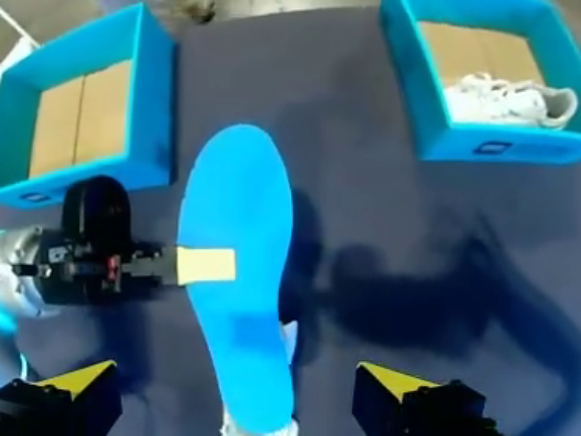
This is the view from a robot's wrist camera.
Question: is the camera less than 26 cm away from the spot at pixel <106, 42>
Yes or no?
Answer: no

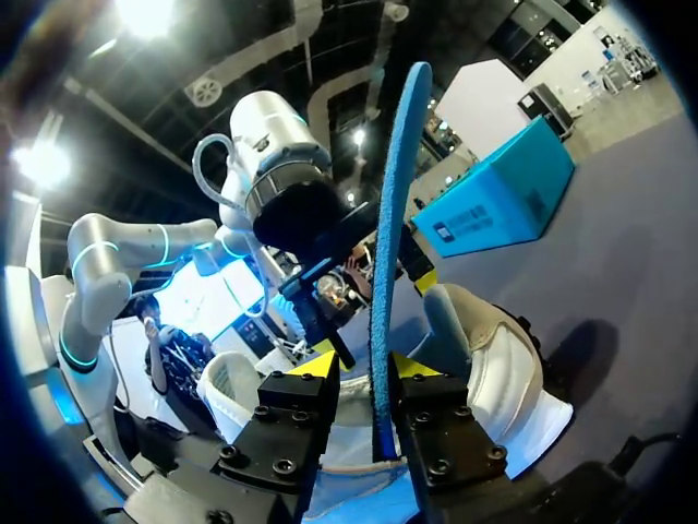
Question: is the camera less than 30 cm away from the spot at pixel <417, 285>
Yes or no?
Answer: yes

